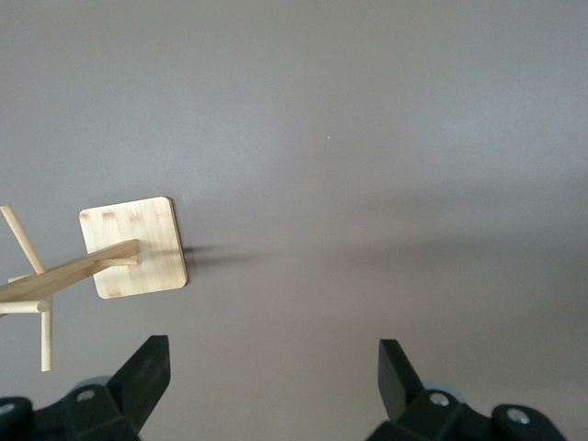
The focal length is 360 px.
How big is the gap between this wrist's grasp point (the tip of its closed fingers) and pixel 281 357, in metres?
0.504

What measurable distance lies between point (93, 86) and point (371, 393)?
71.3cm

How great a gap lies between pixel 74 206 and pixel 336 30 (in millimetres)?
525

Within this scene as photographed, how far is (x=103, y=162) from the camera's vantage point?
59.5 cm

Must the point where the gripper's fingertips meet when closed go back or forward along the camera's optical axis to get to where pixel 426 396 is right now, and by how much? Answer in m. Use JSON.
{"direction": "back", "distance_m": 0.057}

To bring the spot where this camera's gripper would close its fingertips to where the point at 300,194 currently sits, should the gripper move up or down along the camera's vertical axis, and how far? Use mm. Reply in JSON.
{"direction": "up", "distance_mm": 113}

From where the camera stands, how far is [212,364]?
2.100ft

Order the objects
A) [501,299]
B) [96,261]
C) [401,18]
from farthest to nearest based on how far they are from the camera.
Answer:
[501,299] > [401,18] > [96,261]

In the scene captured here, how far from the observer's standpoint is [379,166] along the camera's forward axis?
1.927 ft

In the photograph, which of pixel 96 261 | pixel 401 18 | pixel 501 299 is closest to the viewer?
pixel 96 261

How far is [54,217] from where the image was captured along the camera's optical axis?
61.0cm

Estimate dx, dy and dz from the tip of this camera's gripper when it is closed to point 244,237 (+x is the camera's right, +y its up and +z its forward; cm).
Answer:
(-7.8, 4.0, 44.3)

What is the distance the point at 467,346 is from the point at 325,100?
49.1cm

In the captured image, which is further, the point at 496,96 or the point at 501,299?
the point at 501,299

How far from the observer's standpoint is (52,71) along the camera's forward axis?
1.894 ft

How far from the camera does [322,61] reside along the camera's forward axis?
1.861ft

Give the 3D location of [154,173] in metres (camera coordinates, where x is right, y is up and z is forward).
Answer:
(-0.238, 0.086, 0.596)

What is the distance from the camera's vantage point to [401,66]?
56.6cm

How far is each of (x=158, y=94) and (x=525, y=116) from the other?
599 mm

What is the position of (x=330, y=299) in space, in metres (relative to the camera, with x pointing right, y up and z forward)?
(0.058, -0.131, 0.619)

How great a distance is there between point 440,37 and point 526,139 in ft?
0.713

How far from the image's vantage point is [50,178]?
60.1cm

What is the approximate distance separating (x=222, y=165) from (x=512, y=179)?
48.1 centimetres

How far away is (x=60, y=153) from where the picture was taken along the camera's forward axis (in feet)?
1.951

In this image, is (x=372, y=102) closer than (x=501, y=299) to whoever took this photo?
Yes

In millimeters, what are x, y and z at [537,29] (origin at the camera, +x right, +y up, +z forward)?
(379, 306, 555)
